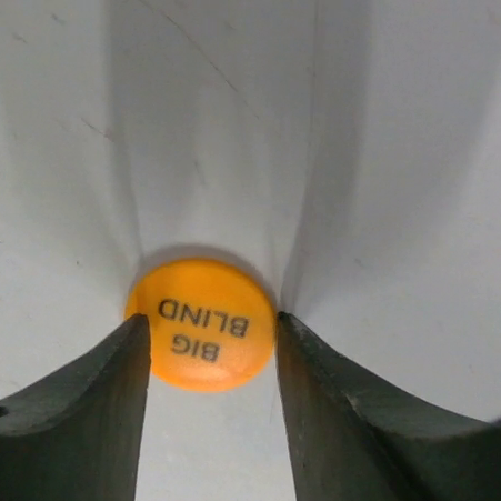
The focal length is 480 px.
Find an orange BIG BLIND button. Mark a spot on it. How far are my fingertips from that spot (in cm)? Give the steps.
Where the fingertips would meet: at (212, 323), depth ≈ 14.9 cm
Orange BIG BLIND button: at (204, 304), depth ≈ 14.3 cm
Ahead = object depth − fingertip depth = 14.3 − 14.9 = -0.6 cm
Right of the fingertips ≈ -0.2 cm
Down from the fingertips ≈ -0.6 cm
Distance = √(ahead² + right² + down²) = √((-0.6)² + (-0.2)² + (-0.6)²) = 0.9 cm
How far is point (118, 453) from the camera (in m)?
0.096
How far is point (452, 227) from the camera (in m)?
0.129
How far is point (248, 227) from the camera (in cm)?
13.5
